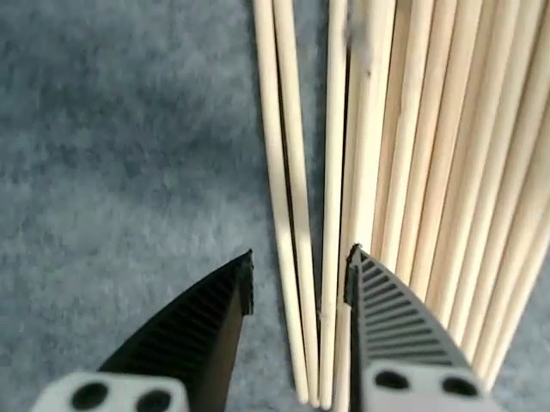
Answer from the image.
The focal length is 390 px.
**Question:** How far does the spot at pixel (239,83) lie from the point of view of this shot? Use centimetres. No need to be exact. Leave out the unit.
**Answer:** 13

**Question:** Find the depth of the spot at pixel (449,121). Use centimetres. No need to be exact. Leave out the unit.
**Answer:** 12

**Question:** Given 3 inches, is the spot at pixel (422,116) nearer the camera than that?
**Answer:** No.

